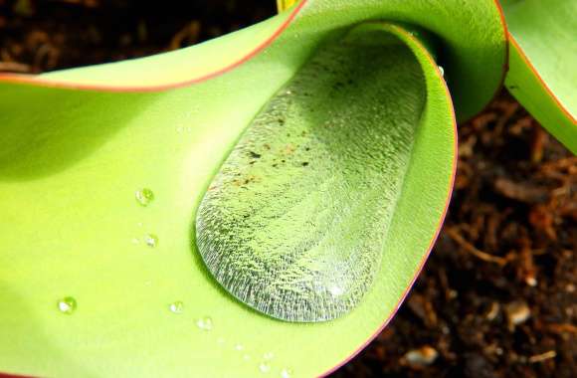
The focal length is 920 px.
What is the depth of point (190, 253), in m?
0.13
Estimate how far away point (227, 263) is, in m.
0.13
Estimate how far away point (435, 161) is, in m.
0.13
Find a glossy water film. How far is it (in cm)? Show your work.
Pixel: (315, 183)
Endpoints: (254, 306), (389, 38)
Span in pixels = √((389 - 254)² + (306 - 38)²) = 300 px
Real span ≈ 4.5 cm
Depth = focal length × real span / span in pixels = 920 × 4.5 / 300 = 13.8 cm
